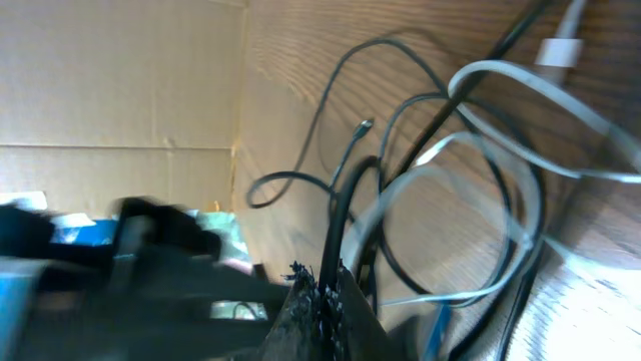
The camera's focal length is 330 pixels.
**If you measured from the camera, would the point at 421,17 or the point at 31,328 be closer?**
The point at 31,328

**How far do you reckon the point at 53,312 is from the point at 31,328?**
9 millimetres

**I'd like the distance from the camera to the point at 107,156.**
844 millimetres

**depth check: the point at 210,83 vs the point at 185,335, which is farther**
The point at 210,83

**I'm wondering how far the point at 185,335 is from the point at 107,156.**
880 millimetres

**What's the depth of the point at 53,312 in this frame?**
105 millimetres

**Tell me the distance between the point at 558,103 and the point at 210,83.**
825 millimetres

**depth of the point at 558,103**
169 millimetres

